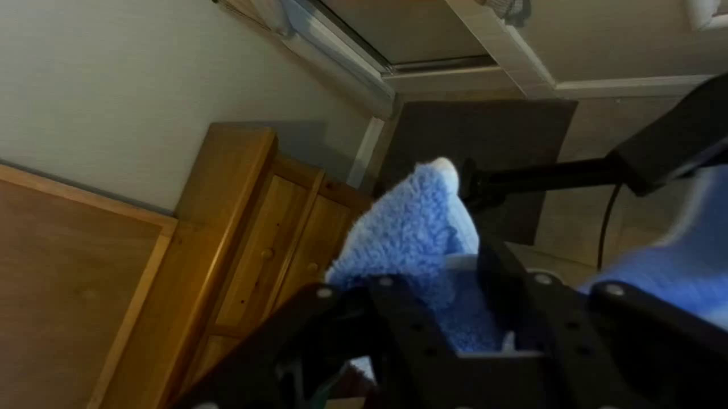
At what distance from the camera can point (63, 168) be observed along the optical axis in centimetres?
136.7

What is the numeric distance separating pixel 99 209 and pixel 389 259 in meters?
1.555

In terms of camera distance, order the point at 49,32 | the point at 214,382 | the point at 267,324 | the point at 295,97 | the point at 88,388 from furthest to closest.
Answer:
the point at 295,97, the point at 88,388, the point at 49,32, the point at 267,324, the point at 214,382

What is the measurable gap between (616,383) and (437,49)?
195.1 centimetres

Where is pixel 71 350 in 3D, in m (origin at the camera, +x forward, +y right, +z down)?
(1.408, -0.994, 0.483)

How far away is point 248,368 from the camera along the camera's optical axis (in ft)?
0.291

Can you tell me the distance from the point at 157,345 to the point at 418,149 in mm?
1389

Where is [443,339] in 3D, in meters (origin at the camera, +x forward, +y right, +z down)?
(0.092, 0.017, 0.029)

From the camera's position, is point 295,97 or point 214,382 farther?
point 295,97

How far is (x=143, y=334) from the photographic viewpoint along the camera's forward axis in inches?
56.57

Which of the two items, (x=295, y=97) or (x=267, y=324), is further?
(x=295, y=97)

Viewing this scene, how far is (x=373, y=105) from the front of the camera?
2134 mm

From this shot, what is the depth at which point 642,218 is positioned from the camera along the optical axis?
1370 millimetres

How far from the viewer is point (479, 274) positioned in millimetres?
157

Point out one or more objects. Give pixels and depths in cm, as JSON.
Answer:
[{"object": "black bar", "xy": [546, 179], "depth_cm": 41.3}, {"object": "dark mat", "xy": [478, 136], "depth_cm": 186.8}, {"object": "wooden dresser", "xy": [256, 284], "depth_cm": 143.1}]

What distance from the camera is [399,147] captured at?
2.154 m

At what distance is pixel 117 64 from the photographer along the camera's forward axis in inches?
55.89

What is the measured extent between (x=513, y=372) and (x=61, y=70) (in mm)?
1652
